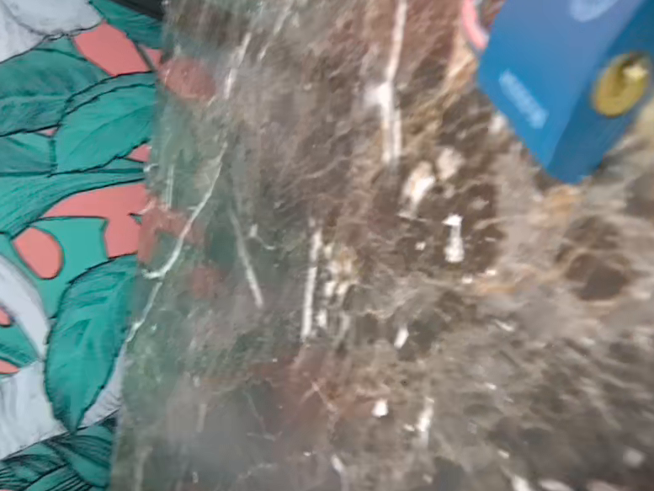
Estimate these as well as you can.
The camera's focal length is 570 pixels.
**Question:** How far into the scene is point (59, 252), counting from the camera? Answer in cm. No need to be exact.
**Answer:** Close to 65 cm.

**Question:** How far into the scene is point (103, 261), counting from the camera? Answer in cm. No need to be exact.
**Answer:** Close to 66 cm.

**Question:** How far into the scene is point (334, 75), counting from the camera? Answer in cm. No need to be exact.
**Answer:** Close to 23 cm.

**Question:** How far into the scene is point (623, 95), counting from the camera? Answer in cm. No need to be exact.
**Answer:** Close to 9 cm.

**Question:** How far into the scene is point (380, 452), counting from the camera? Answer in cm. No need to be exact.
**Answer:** Close to 15 cm.

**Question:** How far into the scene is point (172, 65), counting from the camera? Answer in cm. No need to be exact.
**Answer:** Close to 60 cm.

